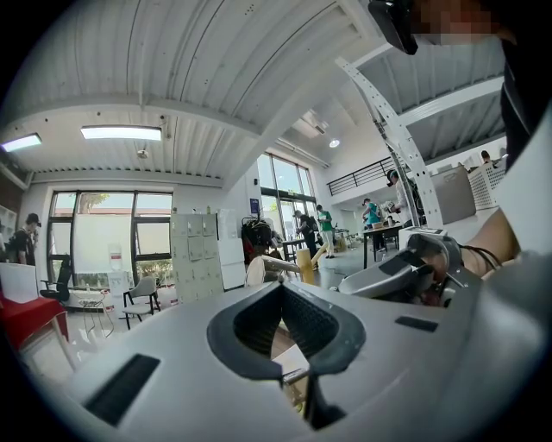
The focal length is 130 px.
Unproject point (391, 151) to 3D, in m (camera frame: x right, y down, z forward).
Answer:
(0.829, -0.490, 0.722)

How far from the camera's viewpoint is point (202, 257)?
2251 millimetres

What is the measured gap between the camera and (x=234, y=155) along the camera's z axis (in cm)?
245.8

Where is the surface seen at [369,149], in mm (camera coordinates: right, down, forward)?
(4283, -3218, 5017)

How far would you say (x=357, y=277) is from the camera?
116 mm

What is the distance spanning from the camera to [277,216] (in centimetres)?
471.7

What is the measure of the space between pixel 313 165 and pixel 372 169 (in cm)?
293.0

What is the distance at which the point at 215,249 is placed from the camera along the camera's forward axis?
2.45m

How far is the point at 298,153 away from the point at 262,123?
14.587ft

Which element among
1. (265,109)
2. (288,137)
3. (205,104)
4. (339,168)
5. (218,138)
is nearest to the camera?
(205,104)

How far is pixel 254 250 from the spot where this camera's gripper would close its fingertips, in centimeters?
288.8

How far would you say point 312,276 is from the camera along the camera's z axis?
17.9cm

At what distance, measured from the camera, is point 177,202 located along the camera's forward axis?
2.50 m

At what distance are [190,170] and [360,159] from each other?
6895 mm

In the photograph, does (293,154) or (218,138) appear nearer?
(218,138)

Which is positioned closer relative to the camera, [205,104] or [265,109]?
[205,104]

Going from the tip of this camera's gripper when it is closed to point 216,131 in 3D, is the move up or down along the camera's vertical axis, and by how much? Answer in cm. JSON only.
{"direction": "up", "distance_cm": 144.1}

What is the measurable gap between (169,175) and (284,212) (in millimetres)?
3816

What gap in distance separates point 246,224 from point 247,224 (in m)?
0.05

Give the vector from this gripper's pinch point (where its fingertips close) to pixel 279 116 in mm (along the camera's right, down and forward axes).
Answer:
(-4, -1432, 1412)

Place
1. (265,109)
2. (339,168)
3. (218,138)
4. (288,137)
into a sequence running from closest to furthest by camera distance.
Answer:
(265,109) → (218,138) → (288,137) → (339,168)

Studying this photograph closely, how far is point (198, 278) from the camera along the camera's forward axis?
6.918 ft

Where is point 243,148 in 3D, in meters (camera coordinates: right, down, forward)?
(-0.643, -1.269, 2.194)

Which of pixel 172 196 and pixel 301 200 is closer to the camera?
pixel 172 196

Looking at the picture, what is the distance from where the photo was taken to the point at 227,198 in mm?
3336

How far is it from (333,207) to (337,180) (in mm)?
1469

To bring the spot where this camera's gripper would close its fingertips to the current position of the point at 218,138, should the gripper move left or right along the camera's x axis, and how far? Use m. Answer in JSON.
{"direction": "left", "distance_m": 1.034}
